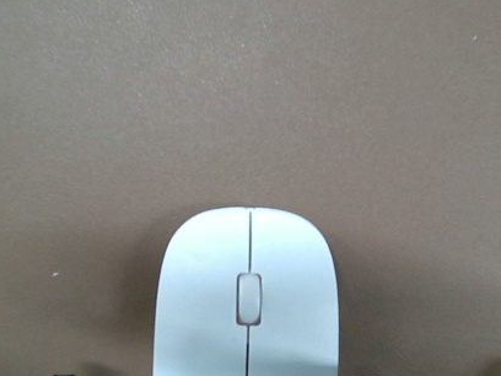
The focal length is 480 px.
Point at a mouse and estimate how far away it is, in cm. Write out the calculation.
Location: (246, 316)
Edges: (154, 352), (338, 352)
Size in pixels = 338 - 154 = 184 px
Real size ~ 5.7 cm
Depth = focal length * real size / size in pixels = 480 * 5.7 / 184 = 14.9 cm
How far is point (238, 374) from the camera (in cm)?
14.6
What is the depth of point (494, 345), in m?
0.169
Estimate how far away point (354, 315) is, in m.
0.166
